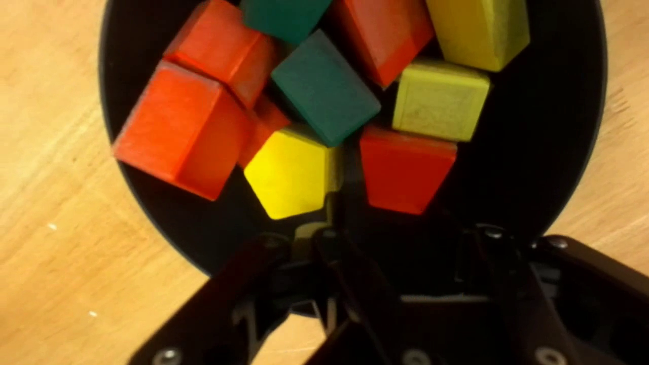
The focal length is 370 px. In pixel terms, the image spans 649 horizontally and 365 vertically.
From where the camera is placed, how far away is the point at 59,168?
8.67 inches

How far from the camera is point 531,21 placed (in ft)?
0.436

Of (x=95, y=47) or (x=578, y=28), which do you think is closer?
(x=578, y=28)

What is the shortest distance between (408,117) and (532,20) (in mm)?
54

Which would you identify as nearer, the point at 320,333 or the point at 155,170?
the point at 155,170

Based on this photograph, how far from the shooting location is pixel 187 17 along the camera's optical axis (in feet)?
0.473

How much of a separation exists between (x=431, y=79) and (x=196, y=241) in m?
0.119

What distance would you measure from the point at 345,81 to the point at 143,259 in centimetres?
18.5

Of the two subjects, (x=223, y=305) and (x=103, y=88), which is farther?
(x=103, y=88)

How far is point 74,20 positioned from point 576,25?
0.707 feet

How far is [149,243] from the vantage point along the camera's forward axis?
0.238m

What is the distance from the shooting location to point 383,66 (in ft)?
0.446

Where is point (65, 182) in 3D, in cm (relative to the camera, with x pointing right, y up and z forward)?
(-15.7, 0.1, 22.4)

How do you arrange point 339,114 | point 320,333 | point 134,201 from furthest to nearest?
point 320,333 → point 134,201 → point 339,114

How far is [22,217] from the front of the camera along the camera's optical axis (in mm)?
237

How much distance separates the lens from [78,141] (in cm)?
21.2

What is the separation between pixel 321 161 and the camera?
154 millimetres

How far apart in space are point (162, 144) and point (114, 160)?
0.115 meters

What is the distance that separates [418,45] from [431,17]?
0.011 m

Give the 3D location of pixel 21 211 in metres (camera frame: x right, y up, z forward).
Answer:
(-0.193, -0.017, 0.236)

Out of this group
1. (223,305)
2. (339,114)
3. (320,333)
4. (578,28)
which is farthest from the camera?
(320,333)

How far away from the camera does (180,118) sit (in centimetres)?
12.3

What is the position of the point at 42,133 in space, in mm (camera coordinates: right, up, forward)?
(-160, 29, 211)
